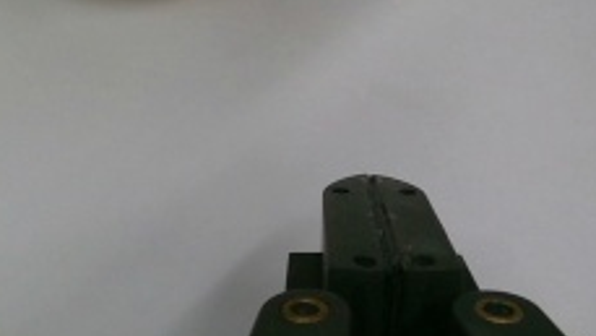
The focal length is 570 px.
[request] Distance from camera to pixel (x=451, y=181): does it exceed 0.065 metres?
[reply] Yes.
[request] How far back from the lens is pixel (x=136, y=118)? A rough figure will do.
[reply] 0.15 metres.
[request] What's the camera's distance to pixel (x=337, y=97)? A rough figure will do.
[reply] 0.16 metres.
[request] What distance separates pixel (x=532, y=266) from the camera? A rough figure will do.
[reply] 0.13 metres.
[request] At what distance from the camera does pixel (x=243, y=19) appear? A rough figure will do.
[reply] 0.17 metres.
